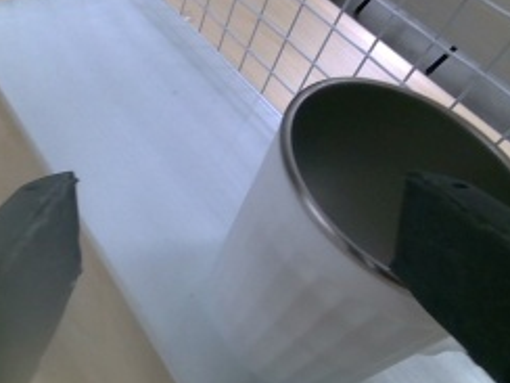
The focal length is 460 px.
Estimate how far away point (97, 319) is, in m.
0.203
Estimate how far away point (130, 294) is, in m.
0.199
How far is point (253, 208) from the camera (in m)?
0.151
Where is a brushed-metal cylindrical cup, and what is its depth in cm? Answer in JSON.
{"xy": [320, 321], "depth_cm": 13.7}
